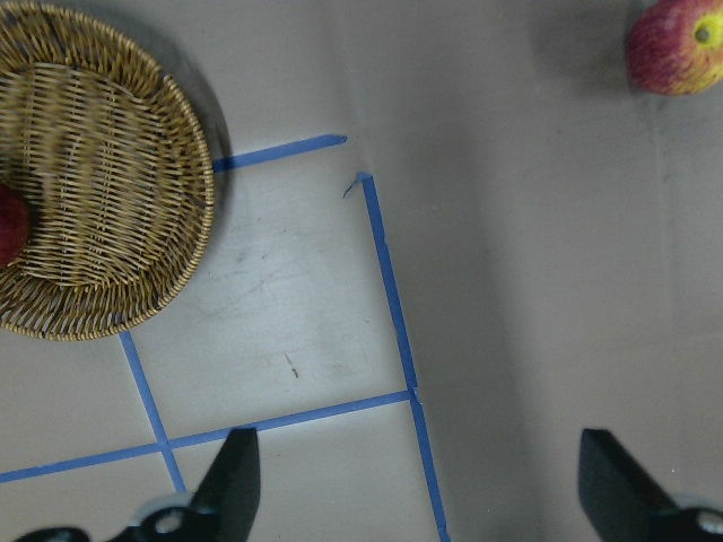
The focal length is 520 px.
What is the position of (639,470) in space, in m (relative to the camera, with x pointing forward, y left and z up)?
(0.122, -0.064, -0.047)

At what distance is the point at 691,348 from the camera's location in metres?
0.47

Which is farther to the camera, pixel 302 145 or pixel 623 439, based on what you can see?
pixel 623 439

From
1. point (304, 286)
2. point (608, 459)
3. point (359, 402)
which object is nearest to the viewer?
point (608, 459)

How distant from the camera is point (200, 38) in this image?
0.40 meters

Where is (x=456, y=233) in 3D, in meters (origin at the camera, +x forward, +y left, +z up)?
(0.439, -0.076, 0.031)

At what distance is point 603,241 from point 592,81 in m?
0.13

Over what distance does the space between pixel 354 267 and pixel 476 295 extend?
109 millimetres

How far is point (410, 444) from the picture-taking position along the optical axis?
0.49 metres

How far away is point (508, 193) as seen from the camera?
433 mm

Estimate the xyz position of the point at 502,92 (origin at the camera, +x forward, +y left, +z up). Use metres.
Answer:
(0.413, -0.107, 0.141)

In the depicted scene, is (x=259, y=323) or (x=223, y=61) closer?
(x=223, y=61)

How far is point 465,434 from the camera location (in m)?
0.49

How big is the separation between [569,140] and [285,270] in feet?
0.84

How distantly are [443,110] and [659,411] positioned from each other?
34.4 centimetres

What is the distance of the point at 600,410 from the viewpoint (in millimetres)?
486

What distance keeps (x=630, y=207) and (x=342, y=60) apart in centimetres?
26.7

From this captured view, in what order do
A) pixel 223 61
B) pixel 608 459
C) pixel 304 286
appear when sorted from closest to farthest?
pixel 608 459 < pixel 223 61 < pixel 304 286

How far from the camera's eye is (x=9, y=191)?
39.1 cm

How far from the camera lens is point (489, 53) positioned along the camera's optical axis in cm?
40.5

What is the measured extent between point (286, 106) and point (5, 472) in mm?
426

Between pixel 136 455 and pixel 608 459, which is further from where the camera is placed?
pixel 136 455

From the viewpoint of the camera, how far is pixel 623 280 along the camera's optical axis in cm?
45.5
